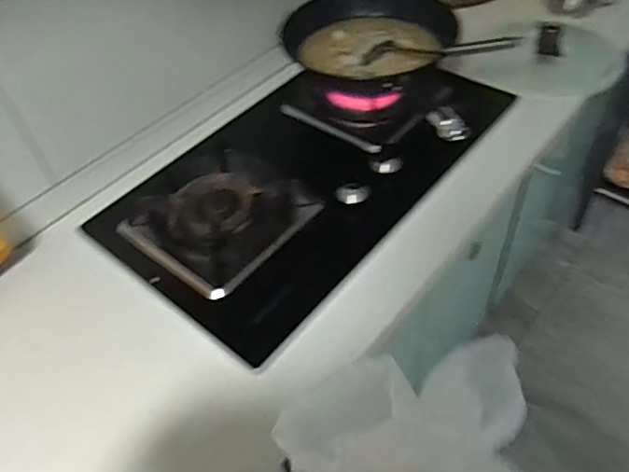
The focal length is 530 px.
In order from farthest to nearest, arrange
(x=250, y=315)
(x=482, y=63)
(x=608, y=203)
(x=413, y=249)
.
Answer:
(x=608, y=203) > (x=482, y=63) > (x=413, y=249) > (x=250, y=315)

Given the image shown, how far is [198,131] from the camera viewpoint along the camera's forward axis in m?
1.06

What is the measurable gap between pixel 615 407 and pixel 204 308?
1.20 metres

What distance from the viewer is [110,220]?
888mm

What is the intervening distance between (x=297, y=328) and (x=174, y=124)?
20.12 inches

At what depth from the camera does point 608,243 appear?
5.466 ft

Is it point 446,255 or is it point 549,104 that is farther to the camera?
point 549,104

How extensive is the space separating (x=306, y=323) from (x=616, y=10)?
1172mm

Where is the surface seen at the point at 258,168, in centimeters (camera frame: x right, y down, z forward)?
(-9.3, -11.3, 88.8)

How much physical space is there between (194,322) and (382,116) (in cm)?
51.2

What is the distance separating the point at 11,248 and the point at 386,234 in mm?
610

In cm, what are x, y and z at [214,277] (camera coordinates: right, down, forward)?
(-14.9, 6.2, 79.2)

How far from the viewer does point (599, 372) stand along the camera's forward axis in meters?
1.46

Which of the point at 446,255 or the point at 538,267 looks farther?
the point at 538,267

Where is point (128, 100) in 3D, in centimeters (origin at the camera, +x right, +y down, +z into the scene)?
(-32.5, -23.7, 93.0)

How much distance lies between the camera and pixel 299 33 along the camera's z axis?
1.00 meters

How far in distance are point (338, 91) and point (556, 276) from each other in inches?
45.26

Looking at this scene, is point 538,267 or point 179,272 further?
point 538,267

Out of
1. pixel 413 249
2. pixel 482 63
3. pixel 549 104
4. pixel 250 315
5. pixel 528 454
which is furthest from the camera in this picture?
pixel 528 454

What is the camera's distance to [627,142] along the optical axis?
158.9 centimetres

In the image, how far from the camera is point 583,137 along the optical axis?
160.0 cm

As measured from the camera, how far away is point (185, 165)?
946 mm

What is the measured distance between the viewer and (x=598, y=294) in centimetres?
154.8
